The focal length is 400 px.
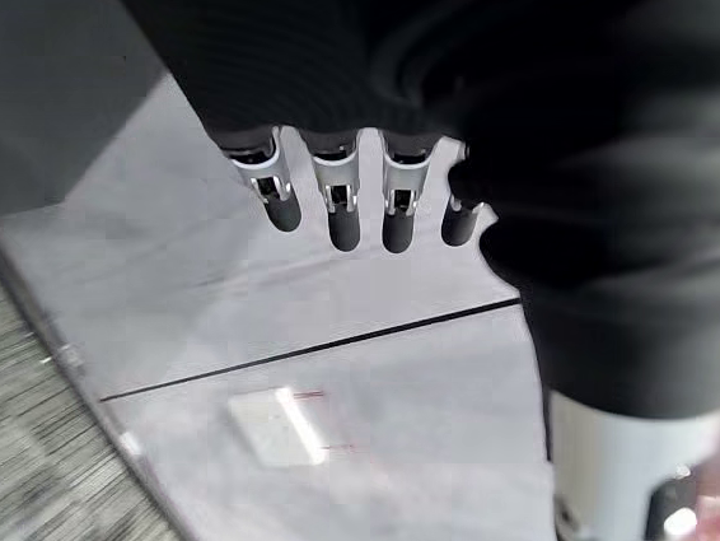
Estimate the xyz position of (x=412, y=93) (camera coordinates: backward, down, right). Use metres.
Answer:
(-0.065, -0.028, 0.008)

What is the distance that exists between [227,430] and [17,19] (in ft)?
1.506

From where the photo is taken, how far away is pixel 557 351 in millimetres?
62

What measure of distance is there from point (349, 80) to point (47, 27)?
18.8cm

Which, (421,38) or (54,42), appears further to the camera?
(54,42)

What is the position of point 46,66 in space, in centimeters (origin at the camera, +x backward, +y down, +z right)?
(-21.0, -9.9, -15.3)

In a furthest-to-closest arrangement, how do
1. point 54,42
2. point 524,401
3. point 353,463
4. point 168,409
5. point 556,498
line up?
point 168,409 → point 353,463 → point 524,401 → point 54,42 → point 556,498

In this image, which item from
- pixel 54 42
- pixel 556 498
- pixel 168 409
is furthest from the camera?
pixel 168 409

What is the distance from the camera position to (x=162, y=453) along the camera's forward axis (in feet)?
2.013

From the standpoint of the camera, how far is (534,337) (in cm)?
6.9

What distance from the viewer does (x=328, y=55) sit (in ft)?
0.220

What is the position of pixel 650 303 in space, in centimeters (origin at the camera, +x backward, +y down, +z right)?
(-5.1, 0.4, 3.9)

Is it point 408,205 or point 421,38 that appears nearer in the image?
point 421,38

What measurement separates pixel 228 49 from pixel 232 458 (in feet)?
1.867

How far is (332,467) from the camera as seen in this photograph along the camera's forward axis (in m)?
0.427

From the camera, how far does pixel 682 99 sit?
0.044m

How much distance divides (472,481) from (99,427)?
1.753ft

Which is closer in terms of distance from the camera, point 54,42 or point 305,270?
point 54,42

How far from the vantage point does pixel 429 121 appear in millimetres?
68

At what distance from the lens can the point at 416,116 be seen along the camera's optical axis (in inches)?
2.95

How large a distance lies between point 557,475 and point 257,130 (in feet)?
0.323

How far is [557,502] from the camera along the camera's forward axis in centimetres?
7.5

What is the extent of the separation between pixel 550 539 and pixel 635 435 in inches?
13.37
